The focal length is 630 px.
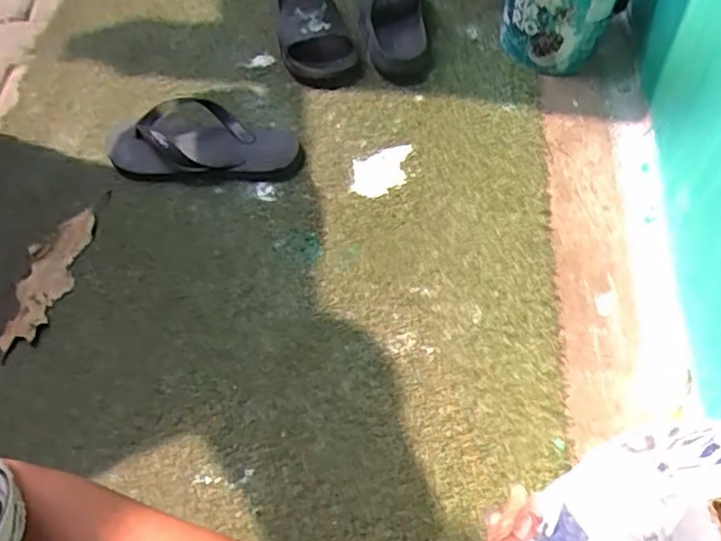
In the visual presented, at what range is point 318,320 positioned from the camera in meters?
0.69

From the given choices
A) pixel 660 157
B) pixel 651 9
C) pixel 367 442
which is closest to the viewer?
pixel 367 442

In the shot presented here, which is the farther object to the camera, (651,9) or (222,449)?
(651,9)

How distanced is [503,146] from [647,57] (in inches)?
11.18

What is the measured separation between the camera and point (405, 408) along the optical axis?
2.028 ft

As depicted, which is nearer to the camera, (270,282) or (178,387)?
(178,387)

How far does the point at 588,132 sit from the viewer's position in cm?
85.8

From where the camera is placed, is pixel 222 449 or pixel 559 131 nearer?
pixel 222 449

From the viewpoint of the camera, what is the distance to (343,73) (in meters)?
0.93

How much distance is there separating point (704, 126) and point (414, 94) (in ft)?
1.30

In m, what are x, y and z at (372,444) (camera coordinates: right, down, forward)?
(0.012, 0.165, 0.598)

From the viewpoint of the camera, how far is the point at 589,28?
855 millimetres

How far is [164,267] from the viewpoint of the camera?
0.74m

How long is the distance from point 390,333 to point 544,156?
0.34 metres

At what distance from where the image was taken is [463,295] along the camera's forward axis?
695mm

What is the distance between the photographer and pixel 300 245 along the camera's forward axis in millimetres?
756

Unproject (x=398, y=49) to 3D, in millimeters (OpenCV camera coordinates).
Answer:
(58, -335, 952)

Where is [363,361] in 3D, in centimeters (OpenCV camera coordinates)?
(0.3, 9.4, 65.4)

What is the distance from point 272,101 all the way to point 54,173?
0.32 m

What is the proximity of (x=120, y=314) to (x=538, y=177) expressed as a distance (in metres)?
0.53

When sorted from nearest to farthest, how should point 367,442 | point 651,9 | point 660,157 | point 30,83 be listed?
point 367,442 < point 660,157 < point 651,9 < point 30,83

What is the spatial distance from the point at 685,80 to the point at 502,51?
27.4 cm

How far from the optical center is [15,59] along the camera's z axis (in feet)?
3.94
